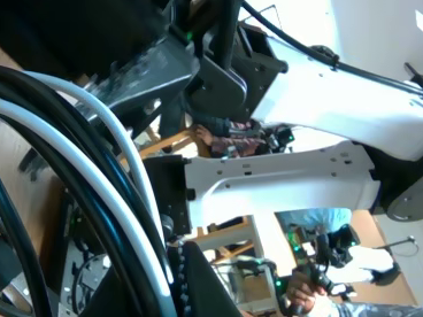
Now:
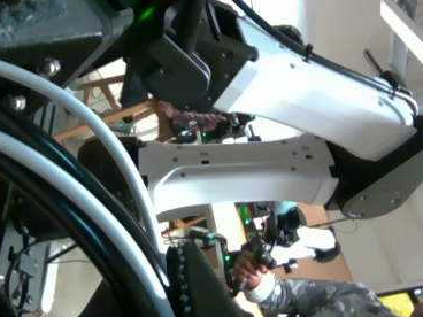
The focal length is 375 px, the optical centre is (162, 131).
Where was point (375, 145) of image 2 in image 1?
[412, 145]
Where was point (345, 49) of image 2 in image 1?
[384, 64]
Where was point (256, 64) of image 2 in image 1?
[287, 76]
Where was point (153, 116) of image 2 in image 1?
[192, 145]
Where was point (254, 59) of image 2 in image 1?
[285, 71]
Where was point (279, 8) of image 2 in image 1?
[313, 31]
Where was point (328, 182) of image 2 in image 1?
[369, 185]
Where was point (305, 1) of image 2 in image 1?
[336, 20]
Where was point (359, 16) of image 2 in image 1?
[394, 30]
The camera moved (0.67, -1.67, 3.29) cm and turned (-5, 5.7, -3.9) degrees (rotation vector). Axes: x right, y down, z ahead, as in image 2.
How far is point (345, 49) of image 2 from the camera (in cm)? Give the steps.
Same point in image 1: (384, 64)
Lens distortion: small
Without the rotation = (384, 64) rotated by (5, -5.7, 3.9) degrees = (344, 48)
Shift in x = 344 − 345 = -1 px, too small to triangulate
Depth by eye ≈ 458.7 cm
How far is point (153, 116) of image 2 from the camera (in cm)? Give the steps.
Same point in image 1: (192, 145)
Lens distortion: small
Without the rotation = (192, 145) rotated by (5, -5.7, 3.9) degrees = (155, 113)
Shift in y = 113 − 116 = -3 px, too small to triangulate
Depth by eye ≈ 208.3 cm
